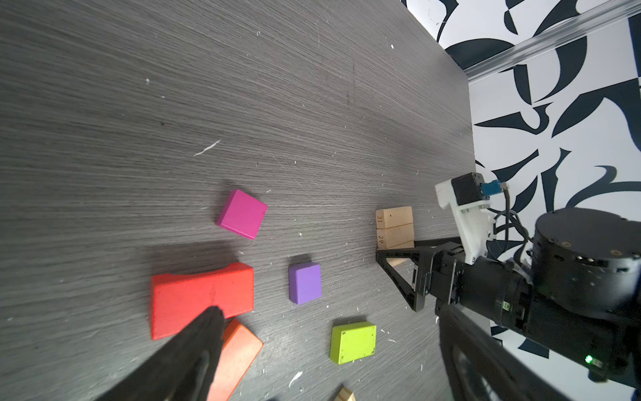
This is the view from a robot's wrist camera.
Prompt: For the red block near (183, 294) to have a smaller x coordinate than the lime green block near (352, 337), which way must the x-axis increase across the image: right or left?
Response: right

Prompt: Moving your eyes downward from the top of the picture, which do you hit first: the magenta cube near (243, 212) or the red block near (183, 294)?
Response: the magenta cube

Prompt: From the camera's view, is the claim 'the orange block near (241, 347) is not left of the lime green block near (352, 337)' mistaken?
Response: yes

Prompt: Cropping away the lower part of the picture bit by bit, which of the magenta cube near (243, 212) or the orange block near (241, 347) is the last to remain?
Response: the magenta cube

